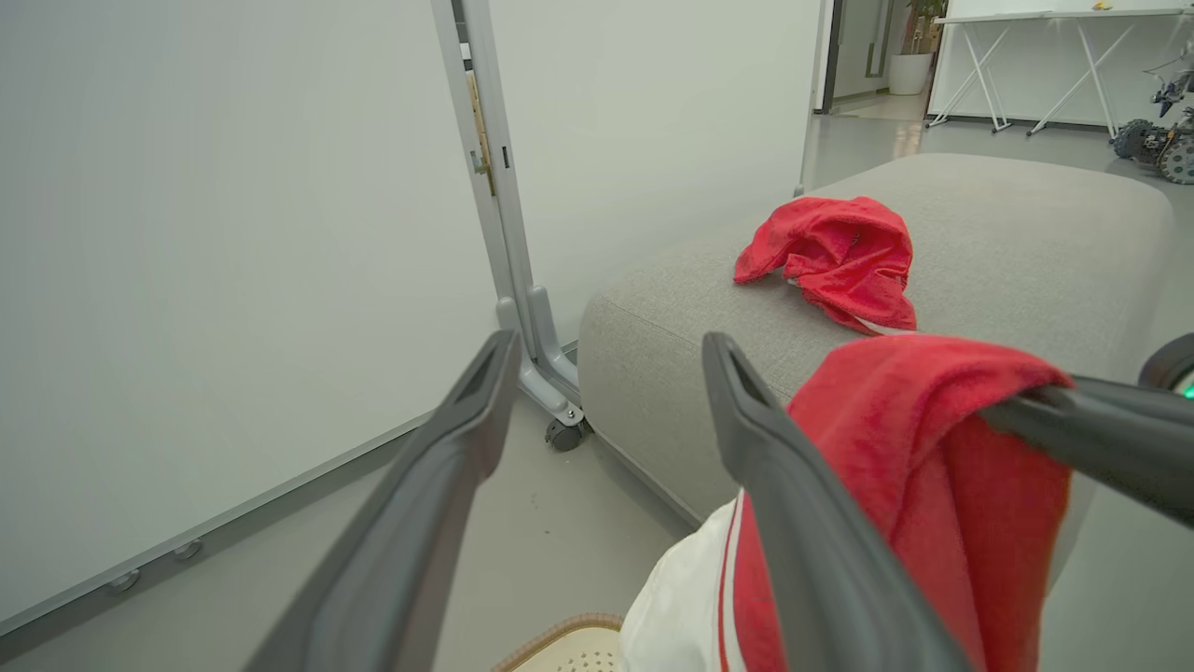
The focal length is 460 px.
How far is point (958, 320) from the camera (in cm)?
44.7
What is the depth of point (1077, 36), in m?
2.58
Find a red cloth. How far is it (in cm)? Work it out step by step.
Pixel: (839, 244)
Endpoints: (763, 224), (906, 281)
Size in the image = √((906 - 763)² + (281 - 224)²) = 154 px
Actual size ≈ 16.2 cm
Distance from the camera = focal length × actual size / size in the image = 460 × 16.2 / 154 = 48.4 cm
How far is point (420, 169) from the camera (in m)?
0.69
